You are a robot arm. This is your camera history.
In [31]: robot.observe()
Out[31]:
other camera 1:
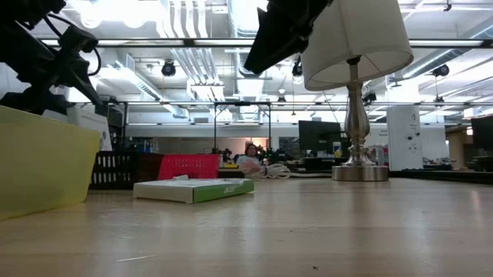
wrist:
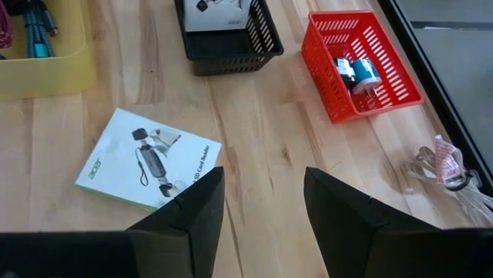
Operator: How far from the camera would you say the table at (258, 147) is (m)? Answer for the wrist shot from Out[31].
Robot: 0.298 m.
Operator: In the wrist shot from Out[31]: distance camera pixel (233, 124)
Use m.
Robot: 0.301 m from the camera.
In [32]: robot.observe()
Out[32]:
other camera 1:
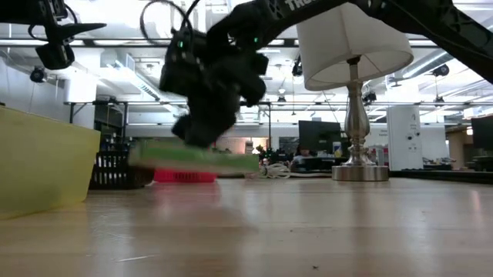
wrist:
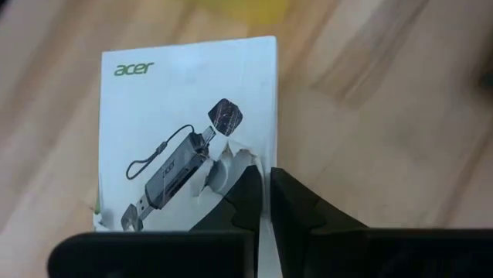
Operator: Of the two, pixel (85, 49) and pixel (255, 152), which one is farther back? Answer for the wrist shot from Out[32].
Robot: My answer is pixel (85, 49).
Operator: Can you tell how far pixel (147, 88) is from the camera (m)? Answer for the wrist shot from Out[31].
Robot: The depth is 0.289 m.
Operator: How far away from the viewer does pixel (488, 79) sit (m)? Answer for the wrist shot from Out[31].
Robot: The camera is 1.843 m from pixel (488, 79).
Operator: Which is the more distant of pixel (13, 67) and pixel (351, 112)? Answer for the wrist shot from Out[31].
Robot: That's pixel (351, 112).
